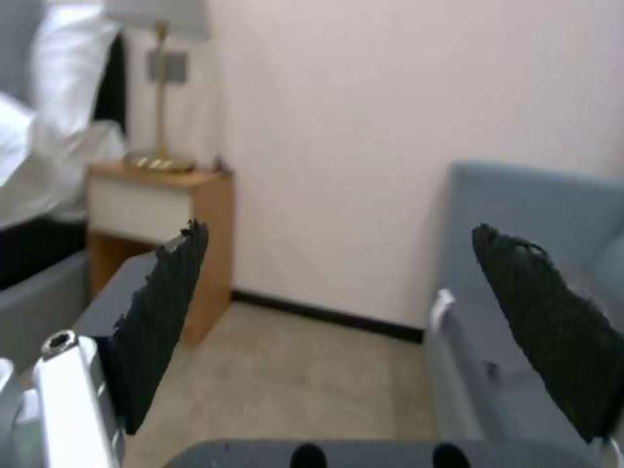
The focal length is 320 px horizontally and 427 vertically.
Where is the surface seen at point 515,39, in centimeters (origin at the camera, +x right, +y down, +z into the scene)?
(68.2, -49.3, 106.2)

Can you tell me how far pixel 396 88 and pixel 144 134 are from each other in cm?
104.6

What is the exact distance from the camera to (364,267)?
4.193 feet

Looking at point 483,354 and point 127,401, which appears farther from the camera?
point 483,354

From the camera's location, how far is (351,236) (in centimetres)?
126.8

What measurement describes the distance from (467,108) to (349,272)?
626mm

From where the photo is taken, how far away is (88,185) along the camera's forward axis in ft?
3.443

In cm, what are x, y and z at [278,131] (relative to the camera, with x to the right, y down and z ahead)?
(-13.5, -30.6, 126.0)

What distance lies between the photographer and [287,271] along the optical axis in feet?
4.390

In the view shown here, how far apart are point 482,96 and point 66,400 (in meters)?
1.289

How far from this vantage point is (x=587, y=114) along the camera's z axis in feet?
3.466

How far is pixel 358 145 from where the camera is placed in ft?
3.975

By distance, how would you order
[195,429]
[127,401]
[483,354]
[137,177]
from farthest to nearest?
[137,177] → [195,429] → [483,354] → [127,401]

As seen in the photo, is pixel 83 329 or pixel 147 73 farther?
pixel 147 73

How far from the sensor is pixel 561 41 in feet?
3.406

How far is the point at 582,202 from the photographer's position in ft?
3.086

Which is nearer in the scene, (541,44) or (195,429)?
(195,429)

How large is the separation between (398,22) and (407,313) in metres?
0.822

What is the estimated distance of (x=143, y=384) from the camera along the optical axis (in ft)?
0.264

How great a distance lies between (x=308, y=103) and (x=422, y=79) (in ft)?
1.384

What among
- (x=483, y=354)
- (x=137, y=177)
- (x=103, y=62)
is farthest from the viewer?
(x=103, y=62)

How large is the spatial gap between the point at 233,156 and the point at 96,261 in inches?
22.33

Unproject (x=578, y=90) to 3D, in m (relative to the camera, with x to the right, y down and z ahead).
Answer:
(0.884, -0.359, 1.051)
